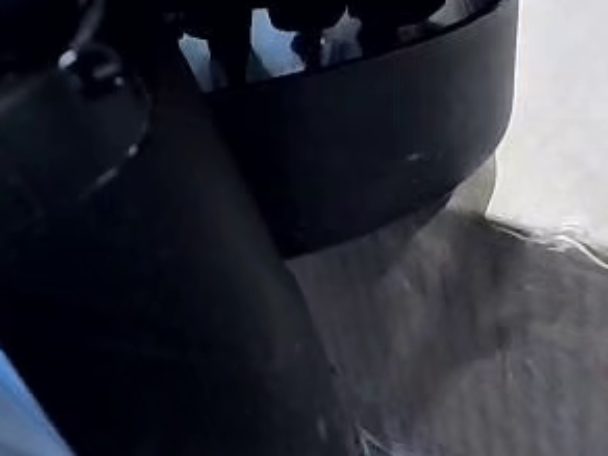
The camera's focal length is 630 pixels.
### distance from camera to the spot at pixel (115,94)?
5.9 cm

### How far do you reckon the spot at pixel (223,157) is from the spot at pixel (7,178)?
2.3 cm

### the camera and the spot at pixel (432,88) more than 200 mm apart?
No

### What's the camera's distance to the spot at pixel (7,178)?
5.9 cm

